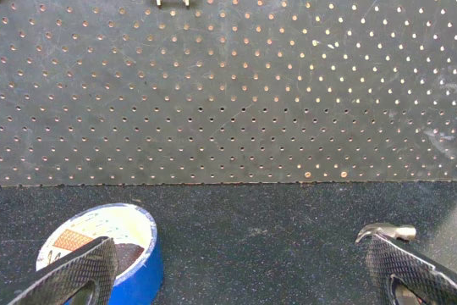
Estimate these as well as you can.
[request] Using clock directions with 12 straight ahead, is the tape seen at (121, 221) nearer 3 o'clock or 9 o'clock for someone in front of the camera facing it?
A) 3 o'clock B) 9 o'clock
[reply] A
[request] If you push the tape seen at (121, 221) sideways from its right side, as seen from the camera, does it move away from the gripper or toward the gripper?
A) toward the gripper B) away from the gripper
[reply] B
